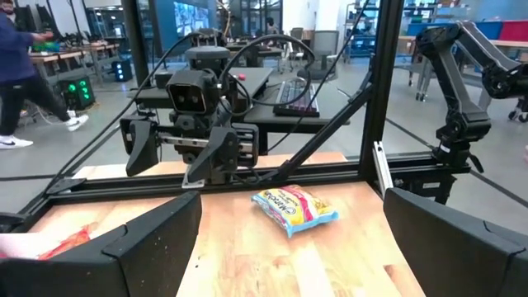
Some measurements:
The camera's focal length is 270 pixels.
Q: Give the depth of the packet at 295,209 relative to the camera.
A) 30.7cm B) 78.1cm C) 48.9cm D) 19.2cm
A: C
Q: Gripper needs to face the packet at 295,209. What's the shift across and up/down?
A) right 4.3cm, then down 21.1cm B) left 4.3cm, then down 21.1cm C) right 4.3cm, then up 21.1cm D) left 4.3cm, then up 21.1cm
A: A
